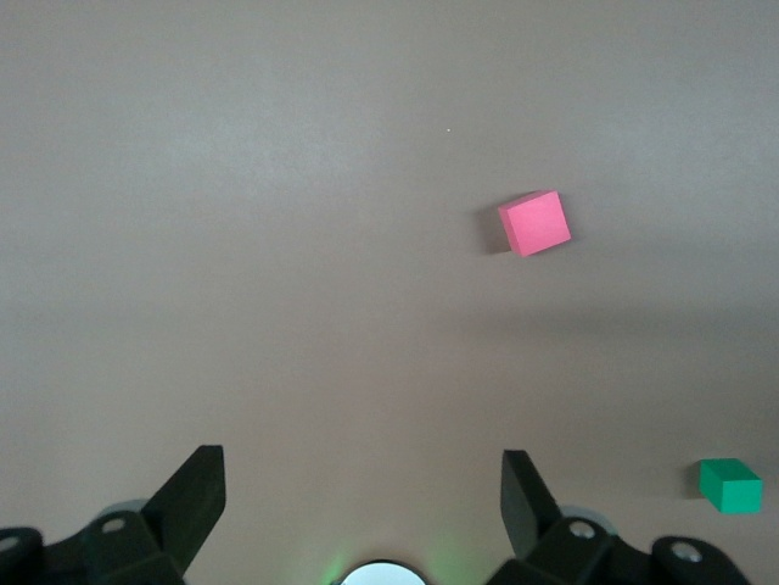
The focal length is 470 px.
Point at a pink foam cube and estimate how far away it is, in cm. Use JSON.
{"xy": [533, 218], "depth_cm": 54.3}
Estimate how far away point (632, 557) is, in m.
0.10
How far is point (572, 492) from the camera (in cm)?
68.6
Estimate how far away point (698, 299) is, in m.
0.61
